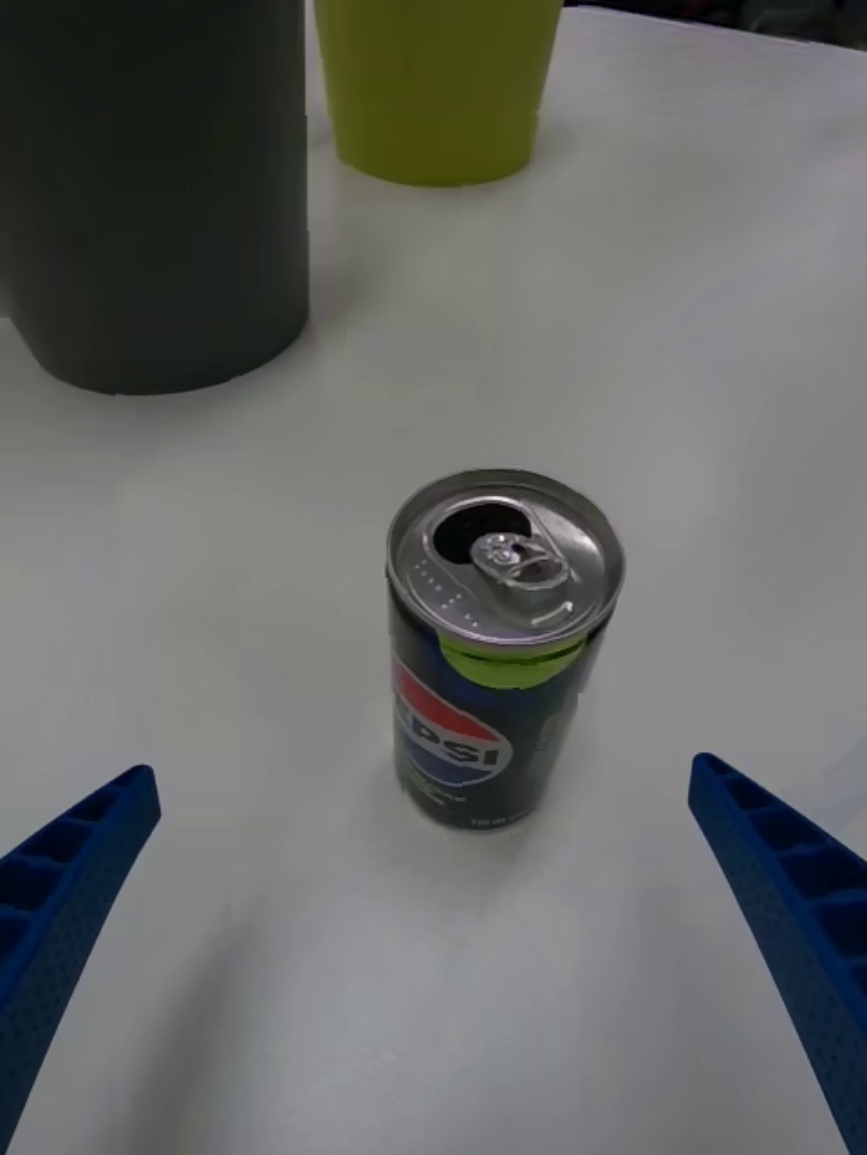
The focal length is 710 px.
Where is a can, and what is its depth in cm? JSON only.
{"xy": [501, 650], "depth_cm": 14.6}
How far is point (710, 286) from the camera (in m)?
0.440
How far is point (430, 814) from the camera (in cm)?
22.4
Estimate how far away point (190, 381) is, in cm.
35.9
